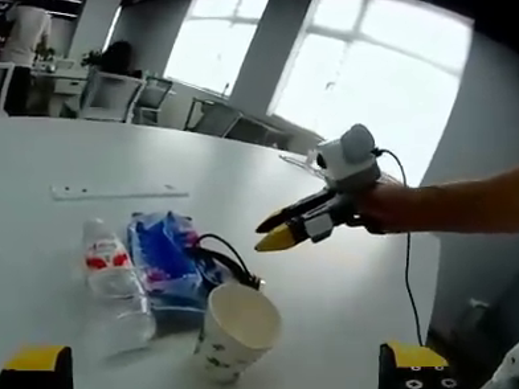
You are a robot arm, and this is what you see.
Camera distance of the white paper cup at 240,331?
Depth: 8.5 in.
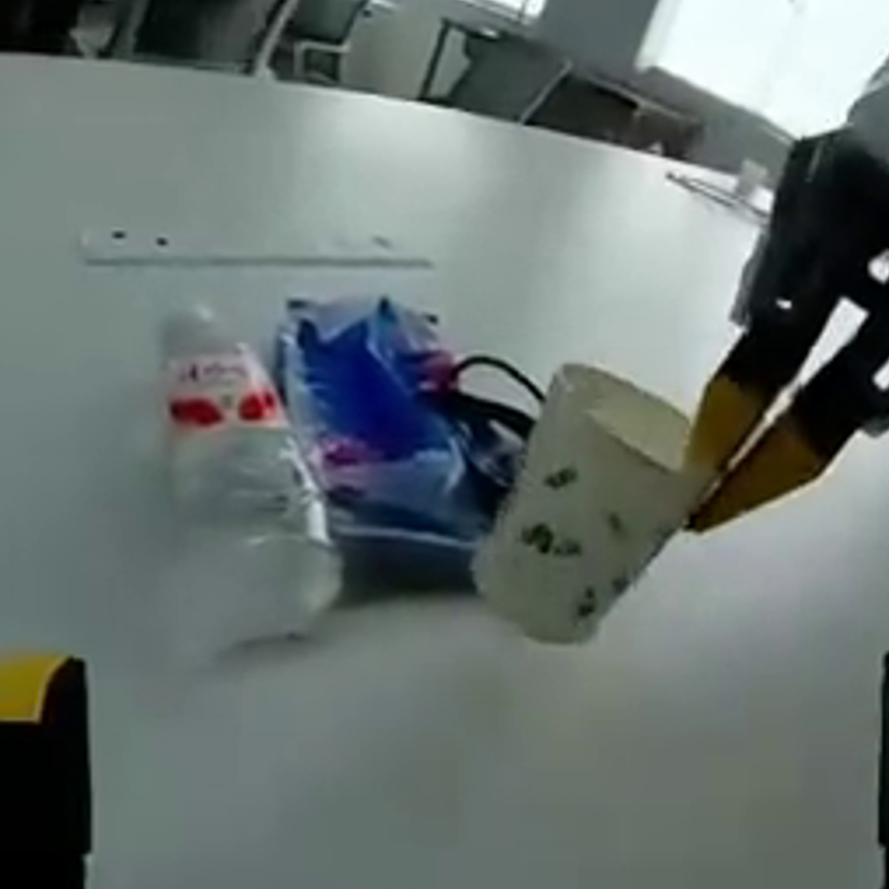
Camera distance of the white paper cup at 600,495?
Depth: 8.8 in.
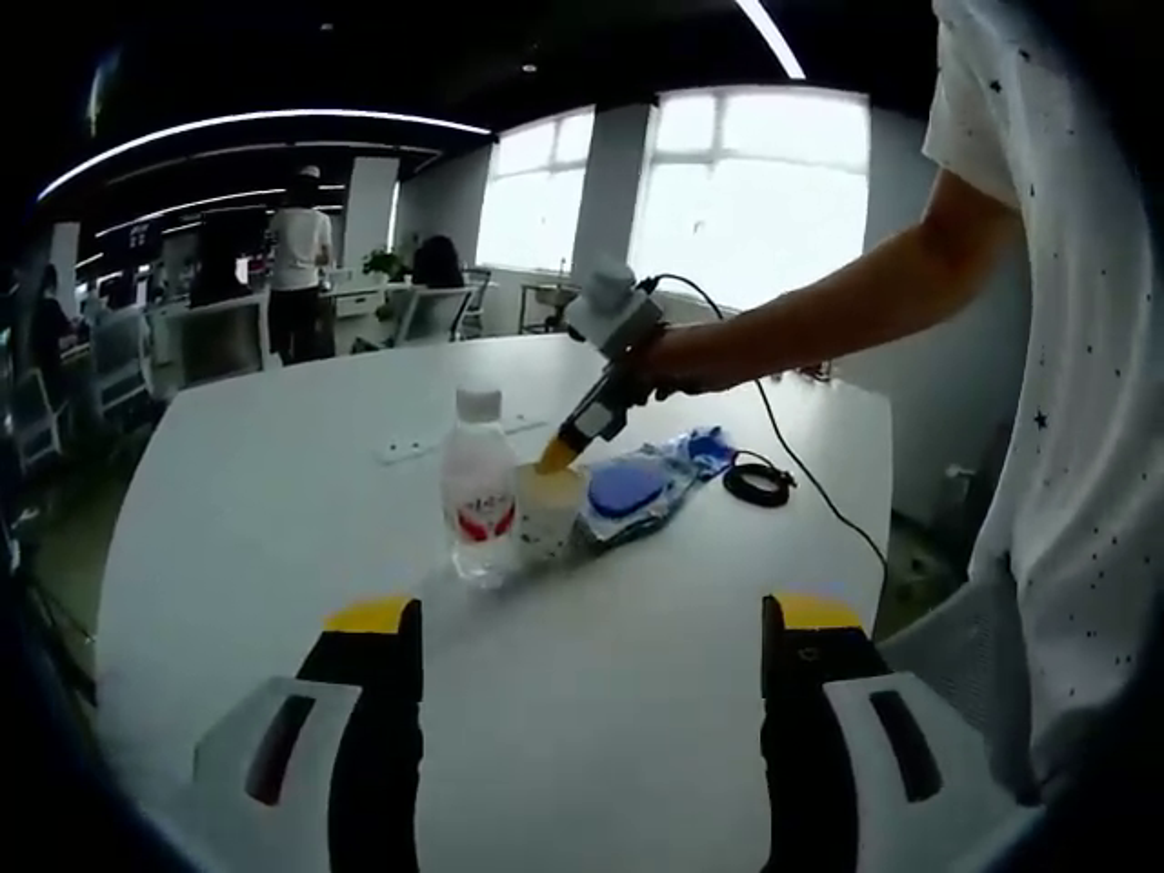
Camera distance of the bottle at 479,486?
Depth: 10.3 in.
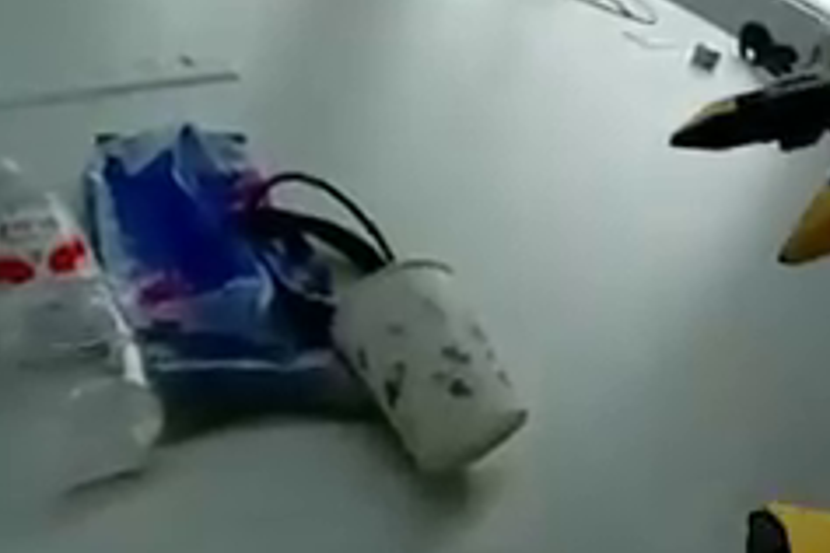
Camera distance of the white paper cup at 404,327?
Depth: 12.5 in.
